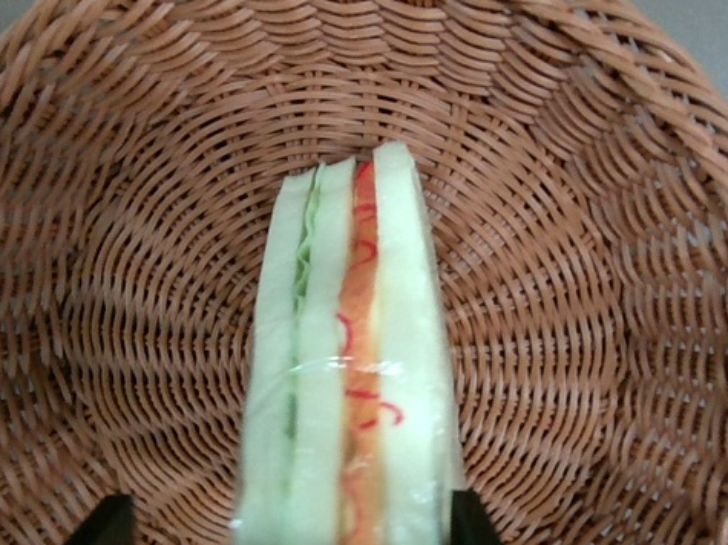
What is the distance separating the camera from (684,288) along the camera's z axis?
19.2 centimetres

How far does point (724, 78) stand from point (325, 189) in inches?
5.95

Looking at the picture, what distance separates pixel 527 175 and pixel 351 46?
2.96 inches

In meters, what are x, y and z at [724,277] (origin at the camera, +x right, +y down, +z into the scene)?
(0.109, 0.002, 0.176)

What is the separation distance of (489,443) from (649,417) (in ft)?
0.19

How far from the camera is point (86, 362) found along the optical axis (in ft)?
0.78

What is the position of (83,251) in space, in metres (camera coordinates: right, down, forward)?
(-0.108, -0.008, 0.230)

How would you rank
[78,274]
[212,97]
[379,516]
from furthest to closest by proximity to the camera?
[78,274] → [212,97] → [379,516]

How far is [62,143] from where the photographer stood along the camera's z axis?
0.658ft

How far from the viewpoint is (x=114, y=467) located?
0.25 meters

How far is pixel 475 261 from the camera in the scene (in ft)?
0.71

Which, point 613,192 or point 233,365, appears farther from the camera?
point 233,365

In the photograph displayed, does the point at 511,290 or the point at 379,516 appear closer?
the point at 379,516

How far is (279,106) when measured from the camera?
20.9cm

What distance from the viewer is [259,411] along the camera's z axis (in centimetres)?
16.0

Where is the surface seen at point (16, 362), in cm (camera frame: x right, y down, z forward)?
(-13.0, 3.4, 22.3)

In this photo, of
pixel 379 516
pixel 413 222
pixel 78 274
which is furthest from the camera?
pixel 78 274

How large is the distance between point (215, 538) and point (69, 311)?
0.363 feet

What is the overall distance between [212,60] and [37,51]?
0.05 metres

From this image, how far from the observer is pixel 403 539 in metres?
0.14

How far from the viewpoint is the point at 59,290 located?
231mm

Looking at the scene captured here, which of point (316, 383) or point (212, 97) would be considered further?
point (212, 97)

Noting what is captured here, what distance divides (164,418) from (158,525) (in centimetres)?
5.0
